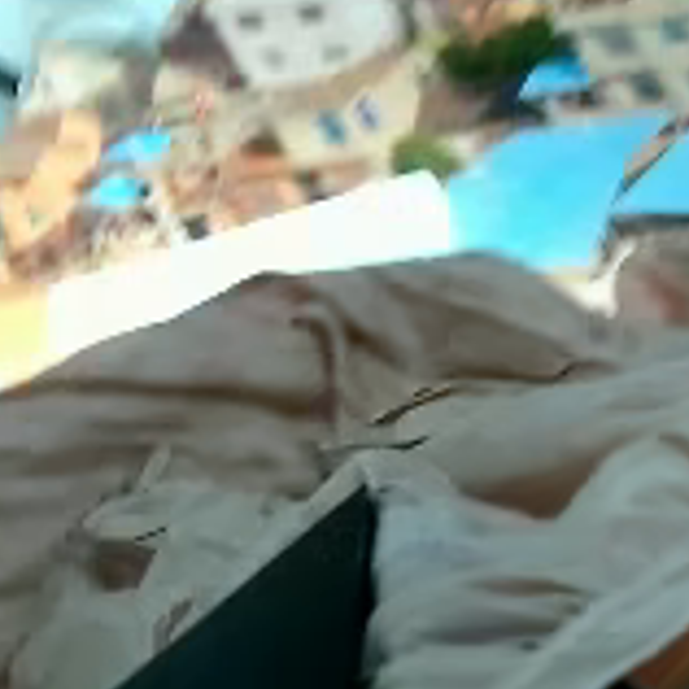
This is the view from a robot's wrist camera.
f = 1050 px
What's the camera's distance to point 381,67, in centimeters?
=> Point 381,67 sits about 62.8 centimeters away.
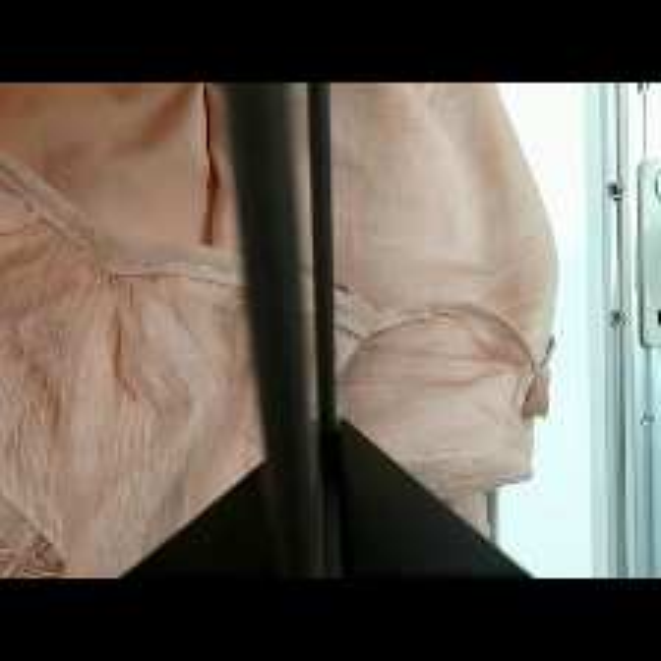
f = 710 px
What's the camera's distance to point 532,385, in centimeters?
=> Point 532,385 sits about 28.0 centimeters away.
